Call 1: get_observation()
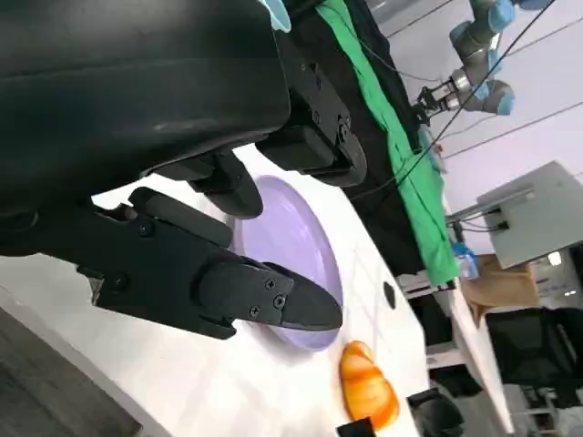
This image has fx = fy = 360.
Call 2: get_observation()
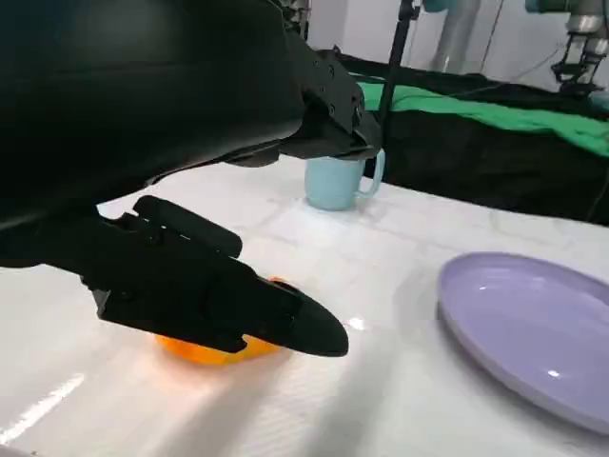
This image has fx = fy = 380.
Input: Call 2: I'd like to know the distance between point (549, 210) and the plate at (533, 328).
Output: 0.54 m
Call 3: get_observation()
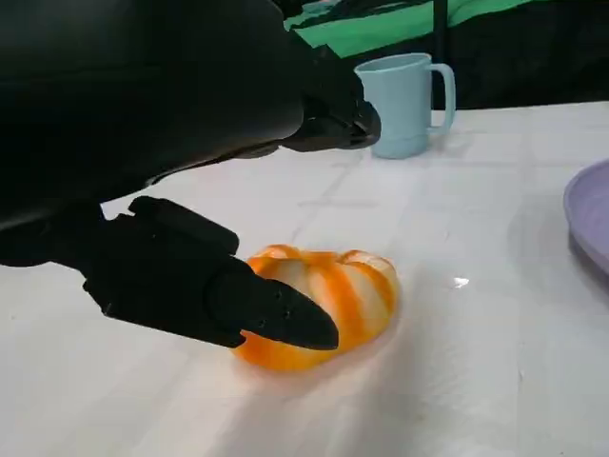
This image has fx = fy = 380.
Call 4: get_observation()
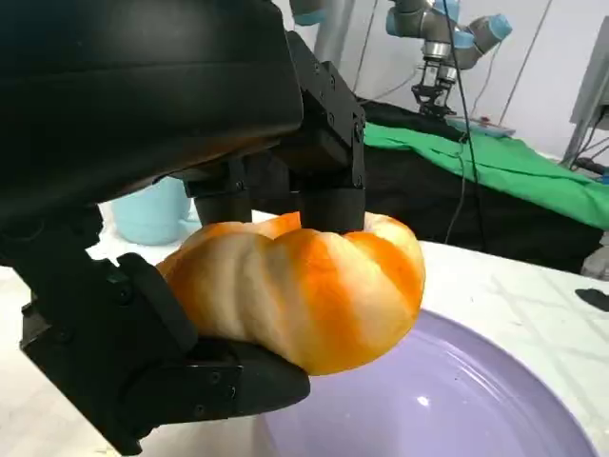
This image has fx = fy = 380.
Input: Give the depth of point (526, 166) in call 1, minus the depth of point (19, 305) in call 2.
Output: 1.77 m
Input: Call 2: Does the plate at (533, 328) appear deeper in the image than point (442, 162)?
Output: no
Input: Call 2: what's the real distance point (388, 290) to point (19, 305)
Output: 0.29 m
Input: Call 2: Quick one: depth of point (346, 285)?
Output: 0.35 m
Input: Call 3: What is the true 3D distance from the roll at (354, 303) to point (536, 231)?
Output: 0.16 m
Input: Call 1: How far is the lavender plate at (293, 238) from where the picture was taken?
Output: 0.45 m
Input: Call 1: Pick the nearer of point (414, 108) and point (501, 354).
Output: point (414, 108)
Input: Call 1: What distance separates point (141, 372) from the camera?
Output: 0.22 m
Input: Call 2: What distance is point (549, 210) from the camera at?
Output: 0.75 m
